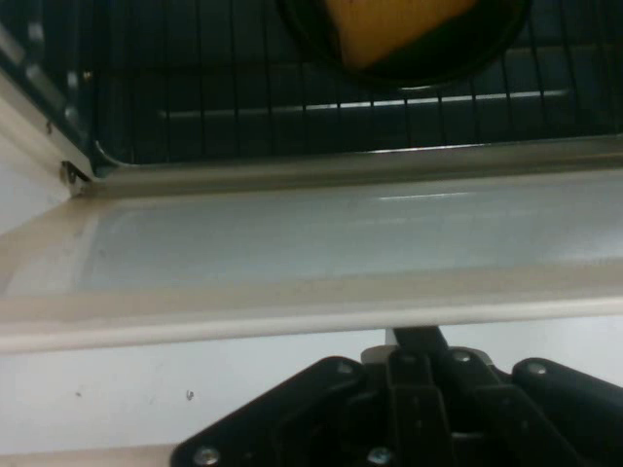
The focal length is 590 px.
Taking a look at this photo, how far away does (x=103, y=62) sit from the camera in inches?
15.38

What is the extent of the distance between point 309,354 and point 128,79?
0.23 metres

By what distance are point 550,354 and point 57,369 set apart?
0.34 meters

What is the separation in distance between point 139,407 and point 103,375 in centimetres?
3.4

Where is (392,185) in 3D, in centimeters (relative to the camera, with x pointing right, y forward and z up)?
(5.6, 40.6, 3.3)

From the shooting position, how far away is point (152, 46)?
0.41 m

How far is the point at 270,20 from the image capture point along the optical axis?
0.41 m

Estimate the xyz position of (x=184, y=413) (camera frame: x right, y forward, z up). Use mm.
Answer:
(-87, 404, -123)

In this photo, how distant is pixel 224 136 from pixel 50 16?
0.12m

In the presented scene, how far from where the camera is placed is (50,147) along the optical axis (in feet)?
1.05

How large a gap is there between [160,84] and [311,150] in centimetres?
11.3

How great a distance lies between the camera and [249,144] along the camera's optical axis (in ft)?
1.30

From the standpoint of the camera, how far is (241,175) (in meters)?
0.38

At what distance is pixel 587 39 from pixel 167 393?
1.246 feet

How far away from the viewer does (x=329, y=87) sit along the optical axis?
40.5 cm

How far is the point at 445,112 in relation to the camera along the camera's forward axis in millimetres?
401

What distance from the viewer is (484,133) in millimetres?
398

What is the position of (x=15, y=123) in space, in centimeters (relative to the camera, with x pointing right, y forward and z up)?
(-14.3, 28.7, 5.3)
